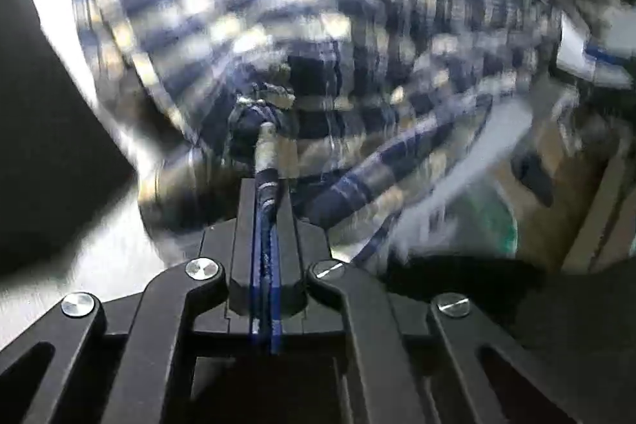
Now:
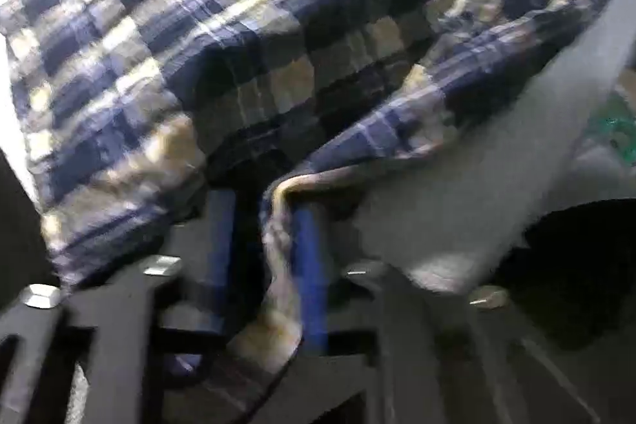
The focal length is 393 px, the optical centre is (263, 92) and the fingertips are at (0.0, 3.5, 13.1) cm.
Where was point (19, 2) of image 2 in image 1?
out of view
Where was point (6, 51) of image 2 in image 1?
out of view
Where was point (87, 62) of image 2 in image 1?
[170, 16]
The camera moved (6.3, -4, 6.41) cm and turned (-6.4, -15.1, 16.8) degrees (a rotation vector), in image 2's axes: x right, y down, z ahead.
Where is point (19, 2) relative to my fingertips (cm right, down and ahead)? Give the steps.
Match in image 1: out of view, so can't triangulate
Estimated depth ~ 18.8 cm
Right of the camera ~ -13.9 cm
Down from the camera ~ -5.1 cm
From the fingertips = (right, down, depth) - fingertips = (-13.9, -5.1, 18.8) - (0.0, 3.5, 13.1) = (-13.9, -8.6, 5.7) cm
Would the fingertips close on that exact spot? no
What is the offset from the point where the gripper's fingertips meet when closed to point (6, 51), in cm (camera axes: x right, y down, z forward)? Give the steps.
Match in image 1: out of view, so can't triangulate
Estimated depth ~ 16.8 cm
Right of the camera ~ -13.1 cm
Down from the camera ~ -2.1 cm
From the fingertips = (right, down, depth) - fingertips = (-13.1, -2.1, 16.8) - (0.0, 3.5, 13.1) = (-13.1, -5.6, 3.7) cm
Would the fingertips close on that exact spot? no
